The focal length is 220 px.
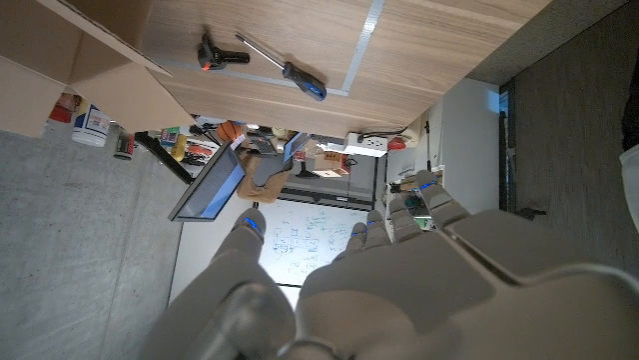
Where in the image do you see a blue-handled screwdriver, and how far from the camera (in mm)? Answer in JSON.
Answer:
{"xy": [301, 76], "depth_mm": 475}

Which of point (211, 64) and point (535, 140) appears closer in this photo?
point (211, 64)

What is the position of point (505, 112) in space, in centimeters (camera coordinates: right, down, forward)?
(138.2, -53.8, 165.0)

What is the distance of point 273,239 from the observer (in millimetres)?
2210

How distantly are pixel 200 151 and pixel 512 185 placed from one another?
2.311m

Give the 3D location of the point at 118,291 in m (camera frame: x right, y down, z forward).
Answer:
(-1.465, 0.668, 1.603)

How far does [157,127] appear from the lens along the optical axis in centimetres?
42.1

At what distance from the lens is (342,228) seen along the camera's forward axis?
228.6cm

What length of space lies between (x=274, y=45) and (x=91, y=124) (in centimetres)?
112.3

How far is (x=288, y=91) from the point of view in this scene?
0.562 metres

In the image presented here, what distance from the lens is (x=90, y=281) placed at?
1363 millimetres

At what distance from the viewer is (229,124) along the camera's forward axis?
1.031 meters

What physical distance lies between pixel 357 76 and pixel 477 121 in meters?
1.648

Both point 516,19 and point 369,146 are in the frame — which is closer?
point 516,19

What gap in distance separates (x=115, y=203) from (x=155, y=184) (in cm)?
42.2

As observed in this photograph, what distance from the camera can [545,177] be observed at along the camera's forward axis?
1.333 meters

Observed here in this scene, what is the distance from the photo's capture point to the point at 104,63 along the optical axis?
342mm
